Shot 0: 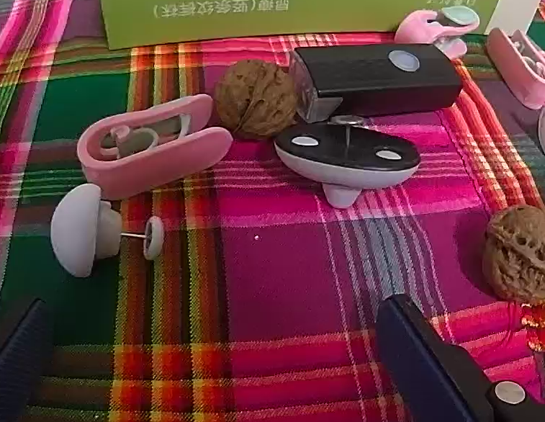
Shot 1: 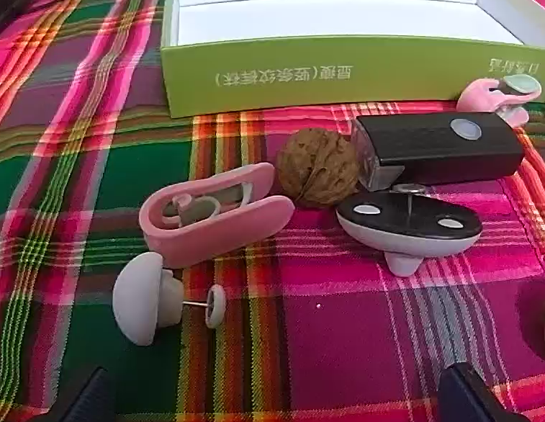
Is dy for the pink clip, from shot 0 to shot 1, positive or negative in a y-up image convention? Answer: negative
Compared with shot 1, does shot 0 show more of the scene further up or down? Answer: down
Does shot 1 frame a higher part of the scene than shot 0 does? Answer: yes
